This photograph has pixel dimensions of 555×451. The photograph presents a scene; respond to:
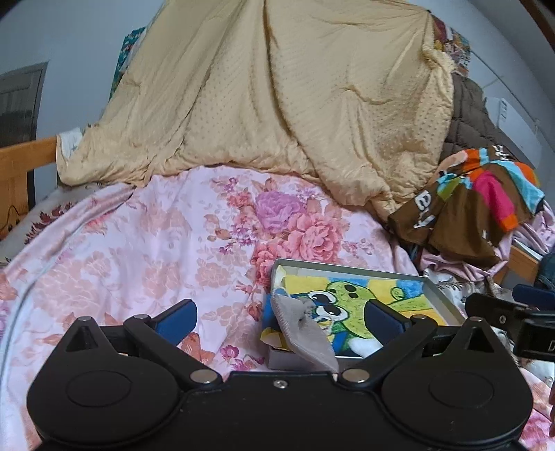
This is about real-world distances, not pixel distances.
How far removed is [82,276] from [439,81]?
99.9 cm

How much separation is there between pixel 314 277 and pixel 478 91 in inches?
36.59

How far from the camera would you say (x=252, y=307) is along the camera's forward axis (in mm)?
372

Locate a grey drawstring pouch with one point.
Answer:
[305,333]

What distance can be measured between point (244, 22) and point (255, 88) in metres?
0.300

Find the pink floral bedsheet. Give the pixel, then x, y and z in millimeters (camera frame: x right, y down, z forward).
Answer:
(139, 243), at (-203, 5, 334)

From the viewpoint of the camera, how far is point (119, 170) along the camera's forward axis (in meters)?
0.487

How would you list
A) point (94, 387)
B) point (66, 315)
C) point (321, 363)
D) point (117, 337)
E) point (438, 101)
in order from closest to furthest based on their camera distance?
point (94, 387)
point (117, 337)
point (66, 315)
point (321, 363)
point (438, 101)

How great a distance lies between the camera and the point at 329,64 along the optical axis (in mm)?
815

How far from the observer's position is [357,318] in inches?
15.85

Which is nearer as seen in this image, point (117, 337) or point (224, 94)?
point (117, 337)

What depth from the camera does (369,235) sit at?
0.654 metres

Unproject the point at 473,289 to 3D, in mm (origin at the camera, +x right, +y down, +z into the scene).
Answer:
(435, 112, 459)

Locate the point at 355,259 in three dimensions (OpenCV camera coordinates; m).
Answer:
(0.169, 0.046, 0.576)

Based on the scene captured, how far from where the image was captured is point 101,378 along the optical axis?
48mm

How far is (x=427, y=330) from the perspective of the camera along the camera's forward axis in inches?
3.16

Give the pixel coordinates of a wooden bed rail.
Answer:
(24, 156)

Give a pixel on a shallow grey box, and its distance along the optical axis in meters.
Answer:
(347,269), 0.512 meters

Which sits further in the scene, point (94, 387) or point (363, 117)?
point (363, 117)

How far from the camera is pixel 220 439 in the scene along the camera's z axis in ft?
0.128

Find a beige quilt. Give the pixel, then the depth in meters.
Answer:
[278,104], 0.751 meters

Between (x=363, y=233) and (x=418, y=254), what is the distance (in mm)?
159
